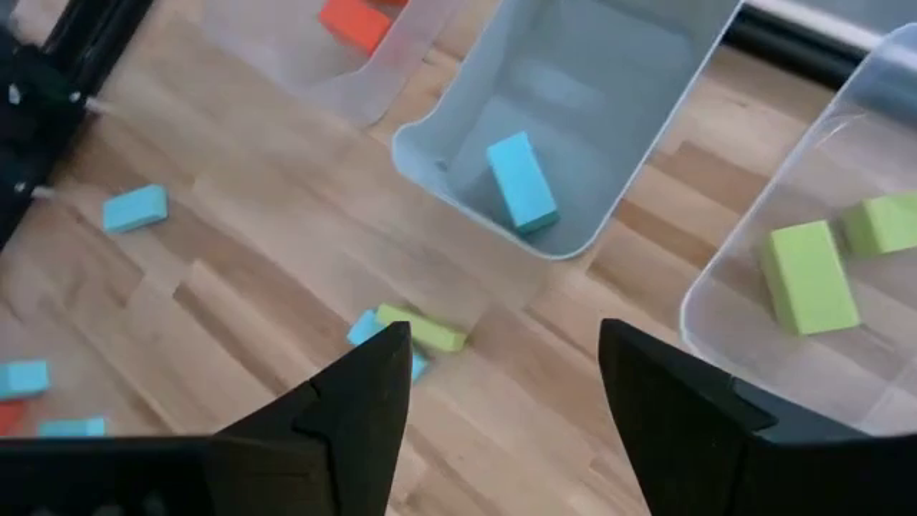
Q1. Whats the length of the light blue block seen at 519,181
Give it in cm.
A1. 6.7 cm.

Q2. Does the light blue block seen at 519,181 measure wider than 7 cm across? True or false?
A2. False.

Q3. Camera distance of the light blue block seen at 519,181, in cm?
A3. 31.5 cm.

